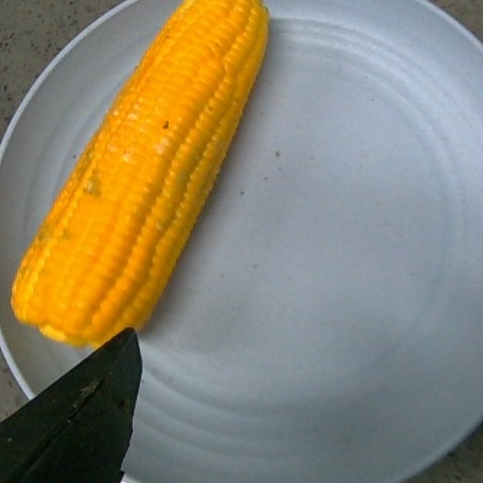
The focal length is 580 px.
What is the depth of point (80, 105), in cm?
24.8
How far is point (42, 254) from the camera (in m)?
0.200
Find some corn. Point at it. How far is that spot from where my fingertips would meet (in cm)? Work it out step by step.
Where the fingertips would meet: at (364, 343), depth: about 10.0 cm
Corn: at (98, 261), depth: about 19.9 cm
Forward = object depth - fingertip depth = 19.9 - 10.0 = 9.9 cm
Right of the fingertips: about -8.4 cm
Down from the fingertips: about -0.6 cm
Total distance = sqrt(forward^2 + right^2 + down^2) = sqrt(9.9^2 + (-8.4)^2 + (-0.6)^2) = 13.0 cm
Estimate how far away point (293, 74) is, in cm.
26.5
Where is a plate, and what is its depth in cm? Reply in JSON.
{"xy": [349, 315], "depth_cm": 23.4}
